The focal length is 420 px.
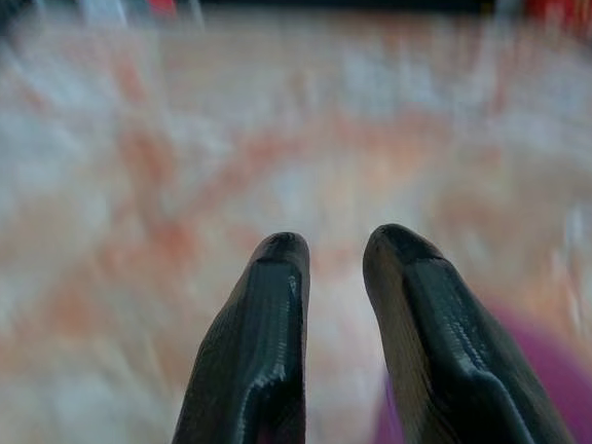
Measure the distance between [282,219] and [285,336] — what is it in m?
0.246

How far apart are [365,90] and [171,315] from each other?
1.160ft

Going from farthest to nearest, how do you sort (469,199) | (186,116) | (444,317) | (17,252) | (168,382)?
(186,116)
(469,199)
(17,252)
(168,382)
(444,317)

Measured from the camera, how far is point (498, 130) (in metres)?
0.433

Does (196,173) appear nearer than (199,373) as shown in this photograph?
No

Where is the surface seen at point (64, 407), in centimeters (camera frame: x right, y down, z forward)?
(-11.1, 8.9, 20.1)

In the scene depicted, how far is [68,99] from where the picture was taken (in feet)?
1.418

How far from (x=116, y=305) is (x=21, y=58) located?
42.7cm

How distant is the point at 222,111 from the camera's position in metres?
0.427

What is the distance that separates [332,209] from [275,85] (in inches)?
8.89

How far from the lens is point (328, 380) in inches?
8.39

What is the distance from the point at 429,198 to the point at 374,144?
0.287 feet

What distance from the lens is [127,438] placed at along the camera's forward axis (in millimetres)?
192

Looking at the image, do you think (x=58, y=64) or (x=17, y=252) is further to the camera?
(x=58, y=64)

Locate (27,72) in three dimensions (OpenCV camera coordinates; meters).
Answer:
(-0.306, -0.171, 0.475)

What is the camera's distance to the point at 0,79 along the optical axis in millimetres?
458

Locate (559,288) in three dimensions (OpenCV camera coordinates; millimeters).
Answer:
(176, 45, 271)

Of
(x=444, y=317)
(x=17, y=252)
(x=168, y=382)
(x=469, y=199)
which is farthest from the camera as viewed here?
(x=469, y=199)

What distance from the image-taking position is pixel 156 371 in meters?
0.216

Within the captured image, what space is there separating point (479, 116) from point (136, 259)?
38.4 centimetres

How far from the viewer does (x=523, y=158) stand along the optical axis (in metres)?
0.391

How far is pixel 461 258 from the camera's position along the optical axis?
28.7 cm

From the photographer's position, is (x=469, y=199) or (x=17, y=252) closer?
(x=17, y=252)
